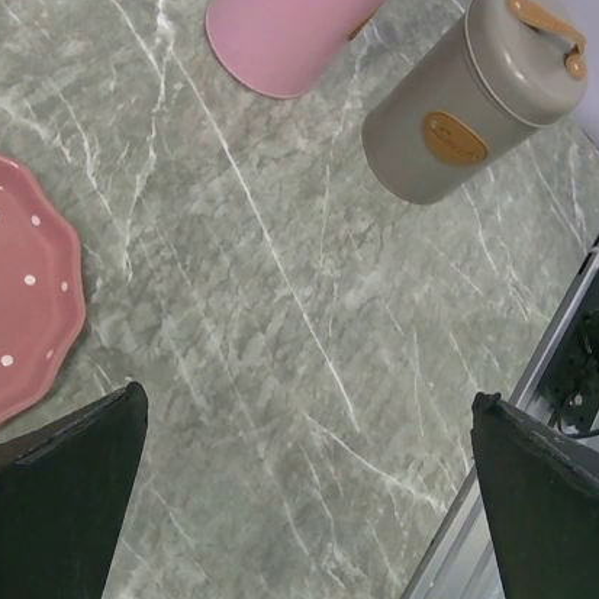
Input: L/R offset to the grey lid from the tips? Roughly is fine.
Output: 128 millimeters right
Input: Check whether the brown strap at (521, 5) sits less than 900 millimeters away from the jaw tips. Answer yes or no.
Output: yes
